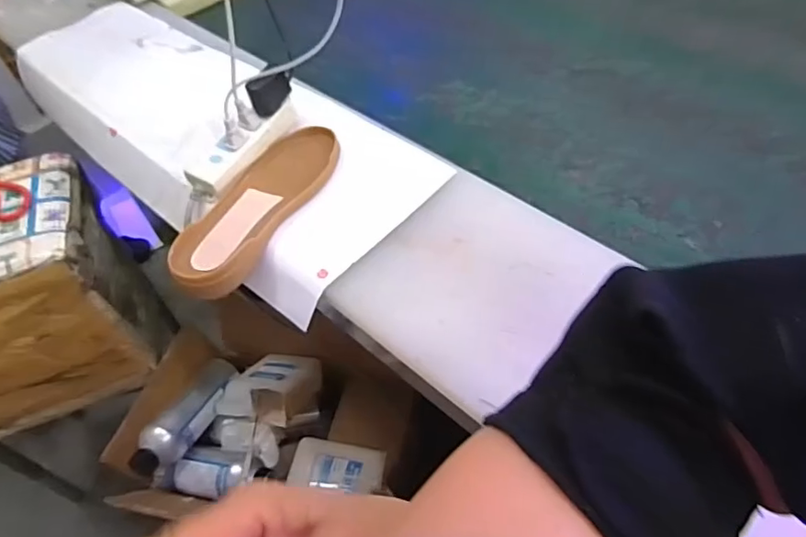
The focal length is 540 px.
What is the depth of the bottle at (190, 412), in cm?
101.0
